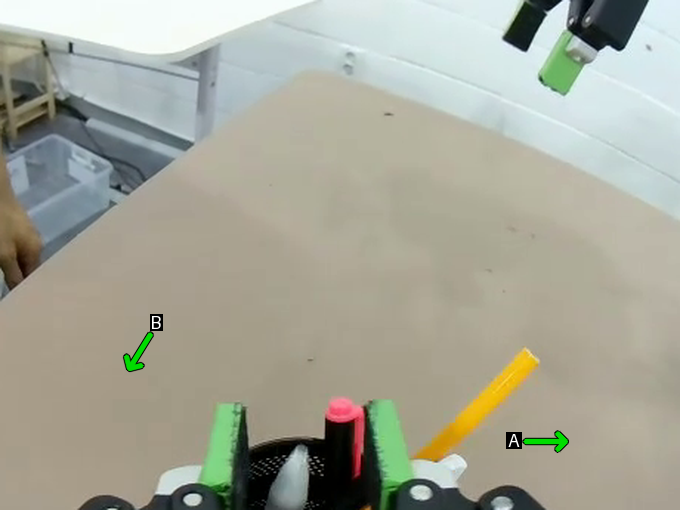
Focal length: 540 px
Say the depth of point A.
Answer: 325 millimeters, roughly.
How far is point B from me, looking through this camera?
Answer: Close to 302 millimeters.
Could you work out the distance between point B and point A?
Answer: About 287 millimeters apart.
